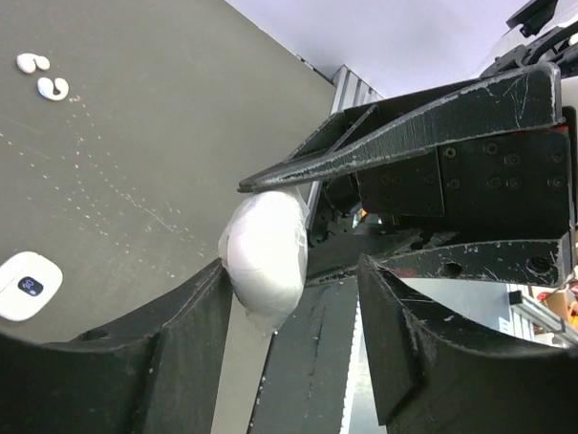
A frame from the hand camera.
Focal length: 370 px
**Roughly how far is the surface at x=193, y=389 from the surface at x=78, y=183 in the actual scene?**
35.0 cm

**What is the distance between the camera and the case located at x=265, y=250?**
11.8 cm

**Please identify which of the surface at x=132, y=42 and the dark screen located at x=21, y=286 is nearest the camera.**
The dark screen located at x=21, y=286

**What distance is the surface at x=343, y=364 from the camera at?**
47.1 cm

**How far is the case located at x=265, y=250 away from the surface at x=181, y=185?**
34.8 cm

**From where this photo was taken, how far away is the surface at x=78, y=183?**
37.6 cm

**The surface at x=533, y=53 — depth?**
26.0 cm

